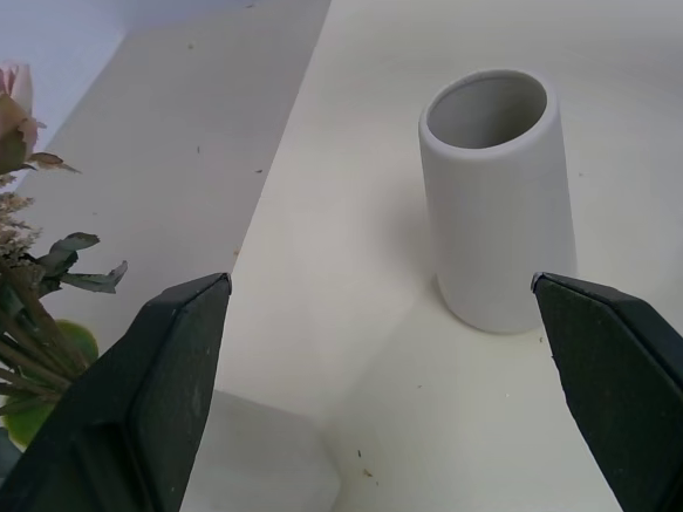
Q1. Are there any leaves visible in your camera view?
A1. Yes

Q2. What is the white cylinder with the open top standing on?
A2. A white surface

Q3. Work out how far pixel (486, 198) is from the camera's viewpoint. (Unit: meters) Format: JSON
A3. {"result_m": 0.192}

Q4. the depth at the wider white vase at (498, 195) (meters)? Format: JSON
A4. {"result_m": 0.191}

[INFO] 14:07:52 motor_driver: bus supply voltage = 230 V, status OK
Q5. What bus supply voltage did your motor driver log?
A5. The motor driver logged a bus supply voltage of 230 V.

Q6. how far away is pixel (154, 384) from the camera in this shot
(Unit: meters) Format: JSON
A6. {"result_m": 0.064}

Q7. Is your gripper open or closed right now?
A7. Open

